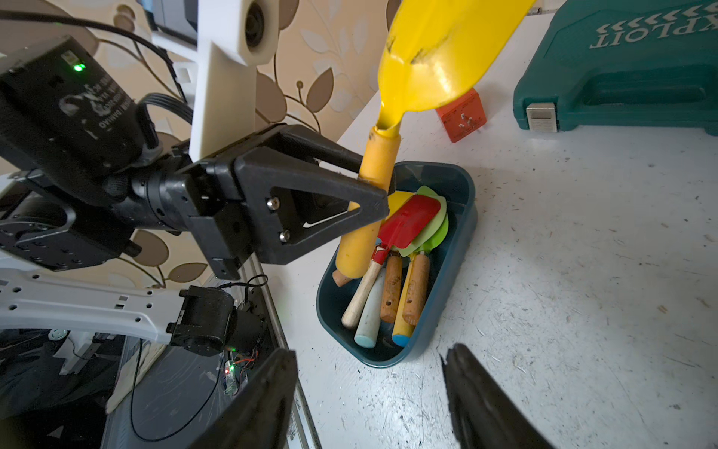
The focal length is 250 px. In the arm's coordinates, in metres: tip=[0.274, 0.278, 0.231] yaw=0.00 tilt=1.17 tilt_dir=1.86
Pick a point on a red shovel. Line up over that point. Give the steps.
Red shovel: pixel (400, 229)
Going straight down, the gripper lands at: (492, 395)
Error right in the image ≈ -0.059 m
Error up in the image ≈ 0.172 m
Image right, in the arm's axes = (cos(yaw), sin(yaw)) = (cos(0.00), sin(0.00)) = (1.000, 0.000)
Image up, in the arm's axes = (-sin(yaw), cos(yaw)) = (0.000, 1.000)
Move = error right × image right + error up × image up = -0.059 × (1.000, 0.000) + 0.172 × (0.000, 1.000) = (-0.059, 0.172) m
New position = tip + move = (0.274, 0.278) + (-0.059, 0.172) = (0.215, 0.450) m
Distance to move = √((-0.059)² + 0.172²) = 0.182 m
Lined up already (within 0.02 m)? 0.182 ≥ 0.02, so no
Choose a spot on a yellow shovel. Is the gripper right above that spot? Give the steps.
Yellow shovel: pixel (447, 38)
Going straight down, the gripper lands at: (492, 395)
Error right in the image ≈ 0.061 m (measured parallel to the ground, though from here the point appears left of the landing spot)
Error up in the image ≈ 0.094 m
Image right, in the arm's axes = (cos(yaw), sin(yaw)) = (cos(0.00), sin(0.00)) = (1.000, 0.000)
Image up, in the arm's axes = (-sin(yaw), cos(yaw)) = (0.000, 1.000)
Move = error right × image right + error up × image up = 0.061 × (1.000, 0.000) + 0.094 × (0.000, 1.000) = (0.061, 0.094) m
New position = tip + move = (0.274, 0.278) + (0.061, 0.094) = (0.335, 0.372) m
Distance to move = √(0.061² + 0.094²) = 0.112 m
Lined up (within 0.02 m)? 0.112 ≥ 0.02, so no
